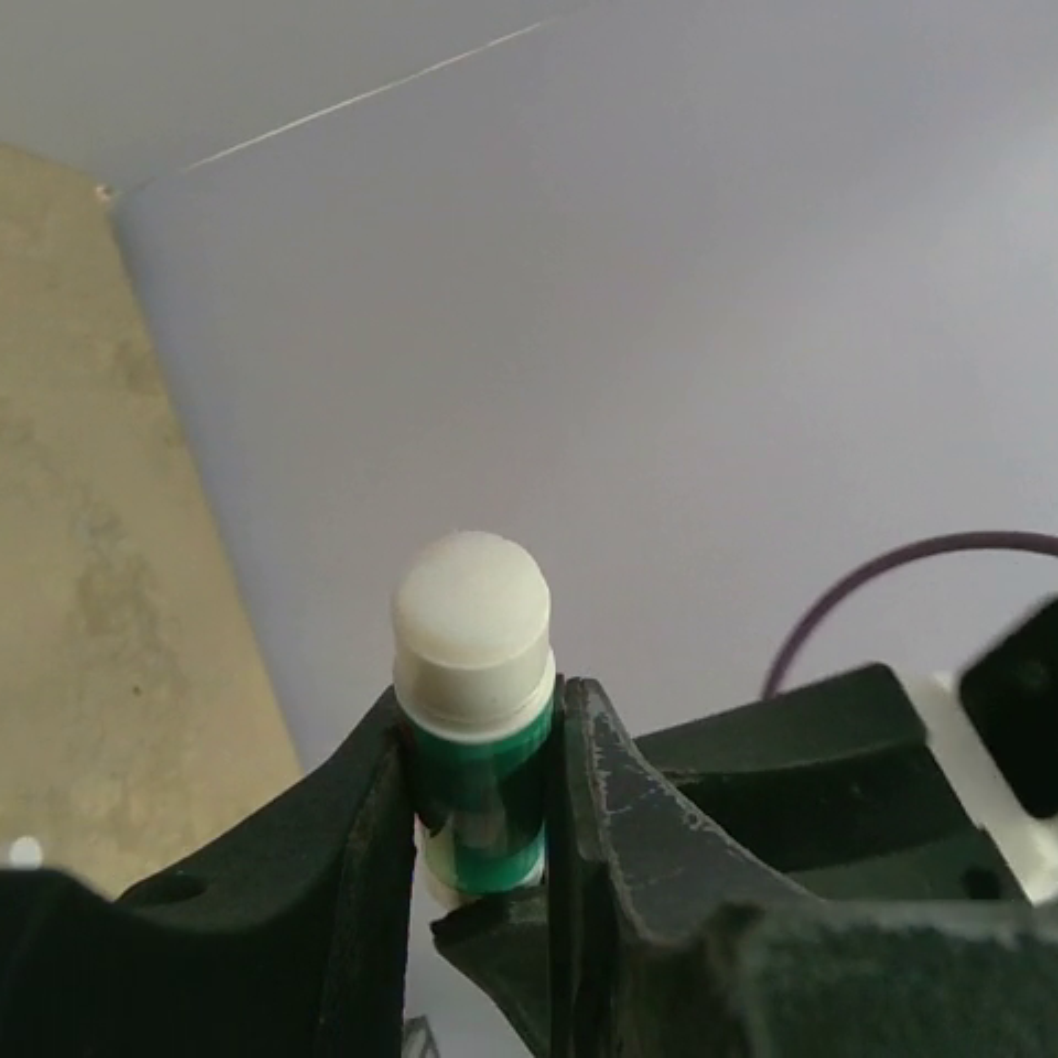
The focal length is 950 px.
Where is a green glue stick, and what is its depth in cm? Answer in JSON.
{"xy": [477, 666], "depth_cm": 10.4}
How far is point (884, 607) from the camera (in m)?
0.71
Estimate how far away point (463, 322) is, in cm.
73.4
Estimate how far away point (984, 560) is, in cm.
69.6
